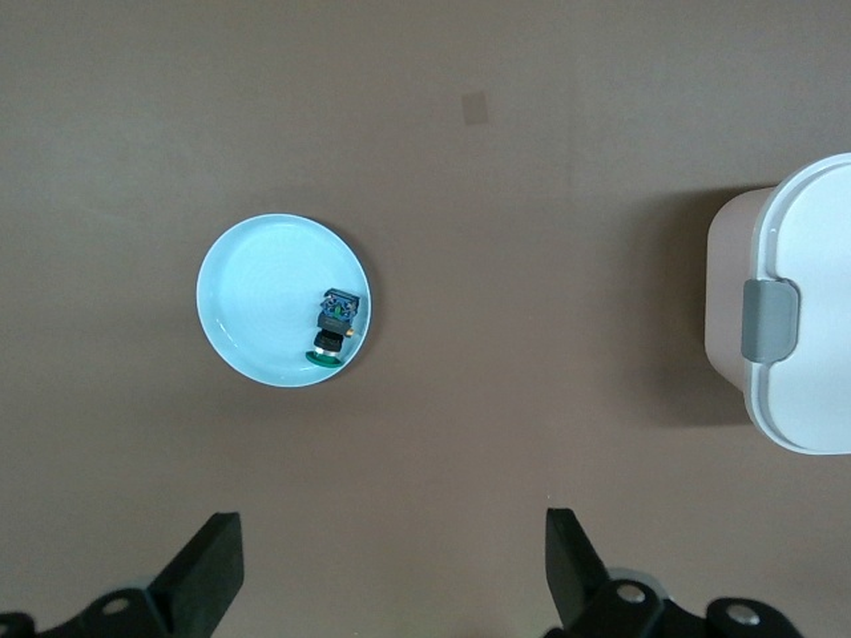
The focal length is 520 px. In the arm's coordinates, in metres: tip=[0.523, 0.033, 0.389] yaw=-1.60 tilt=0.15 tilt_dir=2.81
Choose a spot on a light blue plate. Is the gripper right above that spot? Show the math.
Light blue plate: at (267, 273)
Spot straight below the gripper: (436, 297)
Offset right in the image ≈ -0.179 m
Offset up in the image ≈ 0.029 m
Image right, in the arm's axes = (cos(yaw), sin(yaw)) = (cos(-1.60), sin(-1.60)) = (-0.029, -1.000)
Image up, in the arm's axes = (-sin(yaw), cos(yaw)) = (1.000, -0.029)
Move = offset right × image right + offset up × image up = -0.179 × (-0.029, -1.000) + 0.029 × (1.000, -0.029) = (0.034, 0.178) m
Goal = tip + move = (0.523, 0.033) + (0.034, 0.178) = (0.557, 0.211) m
Distance to move = √(0.034² + 0.178²) = 0.181 m
Lined up (within 0.02 m)? 0.181 ≥ 0.02, so no
